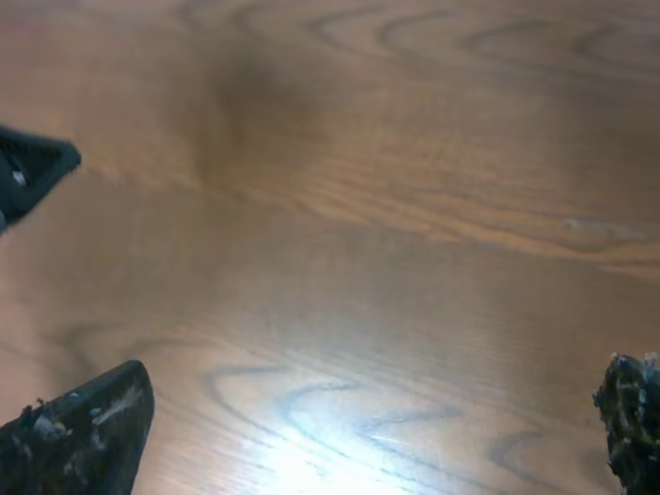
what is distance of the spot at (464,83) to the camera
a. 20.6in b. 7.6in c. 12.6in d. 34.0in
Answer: a
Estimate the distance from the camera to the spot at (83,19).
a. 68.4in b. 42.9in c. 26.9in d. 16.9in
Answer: c
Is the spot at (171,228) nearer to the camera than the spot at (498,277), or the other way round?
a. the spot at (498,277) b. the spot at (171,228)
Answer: a
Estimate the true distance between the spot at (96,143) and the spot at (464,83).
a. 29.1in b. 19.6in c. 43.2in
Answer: b
